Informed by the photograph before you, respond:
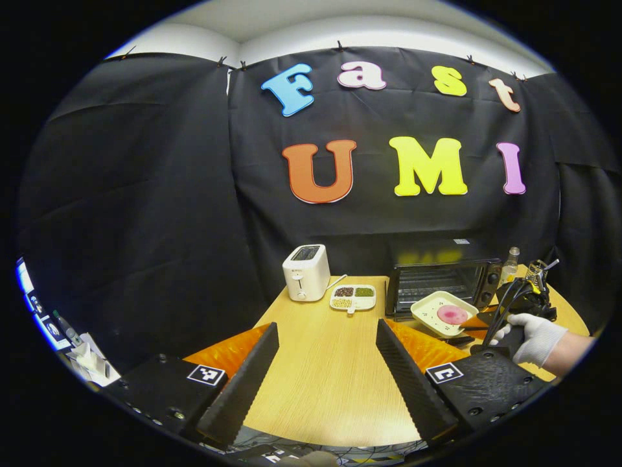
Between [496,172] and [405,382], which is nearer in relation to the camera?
[405,382]

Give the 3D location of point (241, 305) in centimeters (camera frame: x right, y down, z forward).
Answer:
(-32.7, 37.3, 87.4)

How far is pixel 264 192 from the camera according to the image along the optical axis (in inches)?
33.37

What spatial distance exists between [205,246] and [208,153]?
16.44 inches

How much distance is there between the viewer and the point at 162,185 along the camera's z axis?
57.4cm

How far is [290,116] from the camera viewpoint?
77.6 cm

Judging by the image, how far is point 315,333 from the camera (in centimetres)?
50.5

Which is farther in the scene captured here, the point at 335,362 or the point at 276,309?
the point at 276,309

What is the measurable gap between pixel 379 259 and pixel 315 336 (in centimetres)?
48.3

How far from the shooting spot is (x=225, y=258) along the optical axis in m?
0.805

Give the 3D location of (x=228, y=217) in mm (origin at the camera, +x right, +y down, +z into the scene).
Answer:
(-345, -76, 812)

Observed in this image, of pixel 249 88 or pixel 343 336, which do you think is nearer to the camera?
pixel 343 336

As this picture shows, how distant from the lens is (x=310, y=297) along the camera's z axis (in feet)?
2.151

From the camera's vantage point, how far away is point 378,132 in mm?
726

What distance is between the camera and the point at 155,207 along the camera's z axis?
56.0 centimetres

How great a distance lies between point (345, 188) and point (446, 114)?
624mm

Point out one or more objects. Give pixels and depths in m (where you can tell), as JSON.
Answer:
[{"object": "tray", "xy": [444, 313]}, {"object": "white toaster", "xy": [305, 272], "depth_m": 0.630}, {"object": "black electric oven", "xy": [440, 277], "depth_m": 0.592}]

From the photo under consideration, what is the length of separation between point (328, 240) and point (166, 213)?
654 mm
